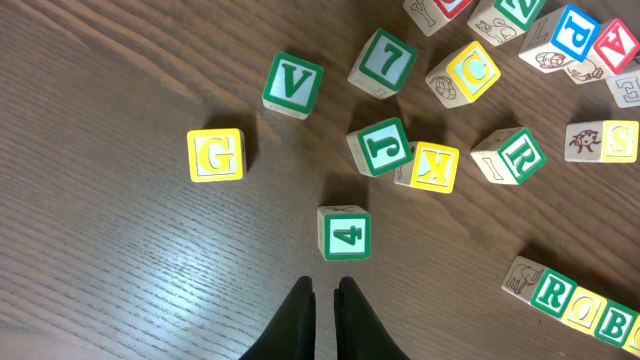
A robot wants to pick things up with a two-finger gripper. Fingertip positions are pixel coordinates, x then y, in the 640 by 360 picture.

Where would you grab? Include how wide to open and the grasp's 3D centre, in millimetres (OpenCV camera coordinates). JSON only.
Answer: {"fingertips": [[303, 230], [376, 226]], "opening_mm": 52, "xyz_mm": [13, 34, 229]}

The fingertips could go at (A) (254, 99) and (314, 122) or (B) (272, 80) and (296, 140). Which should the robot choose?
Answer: A

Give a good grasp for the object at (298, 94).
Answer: [[252, 77], [328, 104]]

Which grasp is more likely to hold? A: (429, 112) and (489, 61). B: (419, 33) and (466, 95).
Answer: A

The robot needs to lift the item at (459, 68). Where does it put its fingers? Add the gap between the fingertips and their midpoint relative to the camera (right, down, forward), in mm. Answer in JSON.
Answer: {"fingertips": [[442, 43], [466, 113]], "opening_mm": 53, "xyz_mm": [96, -73, 233]}

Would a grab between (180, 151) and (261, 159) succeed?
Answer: Yes

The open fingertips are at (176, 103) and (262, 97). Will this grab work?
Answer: No

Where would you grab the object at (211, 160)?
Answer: [[178, 156], [263, 155]]

